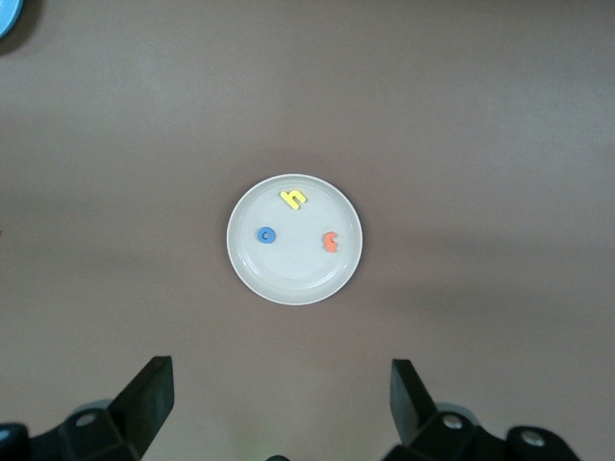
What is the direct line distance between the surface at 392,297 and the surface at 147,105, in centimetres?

46.5 centimetres

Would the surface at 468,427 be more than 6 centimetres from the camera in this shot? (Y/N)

Y

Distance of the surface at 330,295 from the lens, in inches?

22.4 inches

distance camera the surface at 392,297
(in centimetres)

58.5 centimetres

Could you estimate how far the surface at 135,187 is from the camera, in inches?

22.0 inches

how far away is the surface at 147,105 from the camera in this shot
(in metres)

0.531 metres

